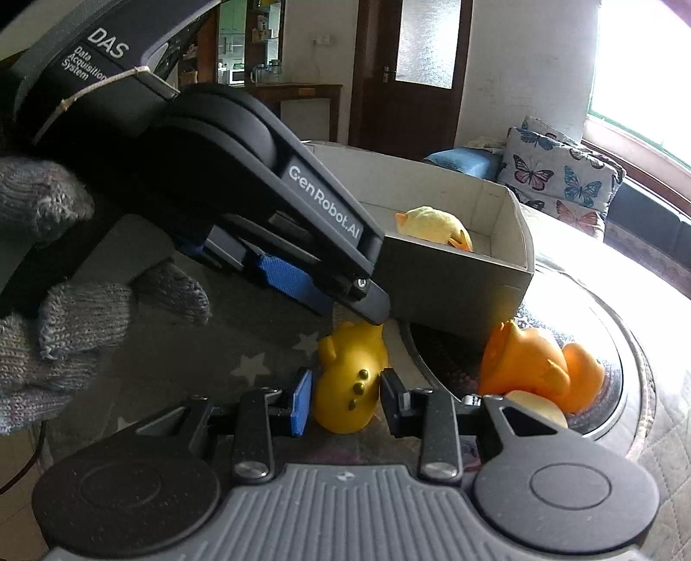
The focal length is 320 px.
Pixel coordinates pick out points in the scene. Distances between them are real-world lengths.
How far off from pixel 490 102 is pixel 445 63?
0.610 metres

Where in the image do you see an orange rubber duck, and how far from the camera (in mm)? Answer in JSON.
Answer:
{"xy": [531, 367], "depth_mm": 165}

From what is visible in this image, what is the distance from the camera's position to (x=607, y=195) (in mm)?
1093

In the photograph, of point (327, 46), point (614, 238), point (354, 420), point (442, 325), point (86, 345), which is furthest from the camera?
point (327, 46)

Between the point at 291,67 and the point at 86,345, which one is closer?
the point at 86,345

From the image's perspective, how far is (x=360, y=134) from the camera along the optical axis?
224.3cm

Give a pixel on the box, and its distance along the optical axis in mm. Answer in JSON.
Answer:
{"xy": [454, 285], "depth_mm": 205}

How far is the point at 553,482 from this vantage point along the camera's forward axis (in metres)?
0.045

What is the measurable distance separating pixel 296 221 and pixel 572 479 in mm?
97

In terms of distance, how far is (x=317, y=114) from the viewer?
230.0 cm

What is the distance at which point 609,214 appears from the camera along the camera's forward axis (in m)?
1.238

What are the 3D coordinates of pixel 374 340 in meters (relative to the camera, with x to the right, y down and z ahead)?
(0.012, 0.020, 0.147)

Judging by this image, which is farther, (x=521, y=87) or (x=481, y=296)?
(x=521, y=87)

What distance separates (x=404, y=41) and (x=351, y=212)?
2634 millimetres

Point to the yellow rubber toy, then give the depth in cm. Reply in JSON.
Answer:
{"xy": [350, 380], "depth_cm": 13.1}

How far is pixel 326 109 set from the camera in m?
2.235

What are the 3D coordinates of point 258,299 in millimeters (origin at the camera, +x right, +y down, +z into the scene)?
(-72, 1, 254)

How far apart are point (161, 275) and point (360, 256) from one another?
0.073 metres

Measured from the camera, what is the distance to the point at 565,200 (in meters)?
1.196

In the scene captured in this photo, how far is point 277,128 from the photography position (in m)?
0.075
